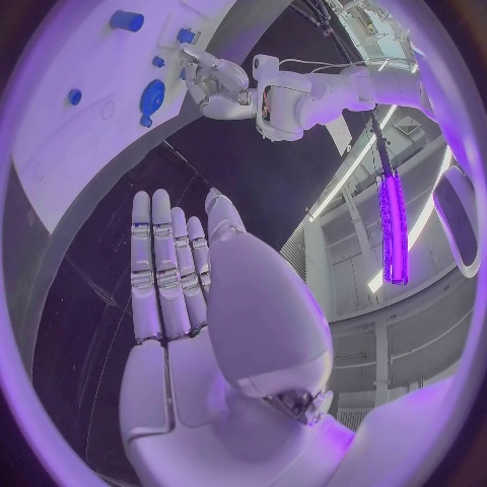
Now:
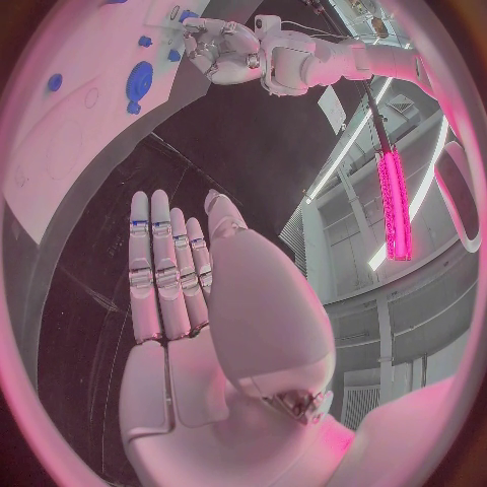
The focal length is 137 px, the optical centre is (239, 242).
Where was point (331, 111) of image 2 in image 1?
[337, 132]
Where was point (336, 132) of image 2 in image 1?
[341, 153]
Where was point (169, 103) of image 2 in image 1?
[180, 117]
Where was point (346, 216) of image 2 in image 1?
[349, 236]
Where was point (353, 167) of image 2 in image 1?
[358, 188]
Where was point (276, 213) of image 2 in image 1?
[278, 229]
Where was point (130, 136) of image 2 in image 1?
[142, 145]
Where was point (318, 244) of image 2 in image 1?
[319, 262]
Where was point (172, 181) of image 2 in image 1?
[179, 188]
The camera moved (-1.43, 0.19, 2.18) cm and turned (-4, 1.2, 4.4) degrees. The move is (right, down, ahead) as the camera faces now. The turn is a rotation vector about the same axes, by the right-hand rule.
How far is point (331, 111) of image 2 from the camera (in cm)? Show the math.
Same point in image 1: (337, 132)
Lens distortion: too large to triangulate
Estimated depth: about 76.6 cm
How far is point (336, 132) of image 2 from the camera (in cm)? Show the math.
Same point in image 1: (341, 153)
Lens distortion: too large to triangulate
Estimated depth: about 84.7 cm
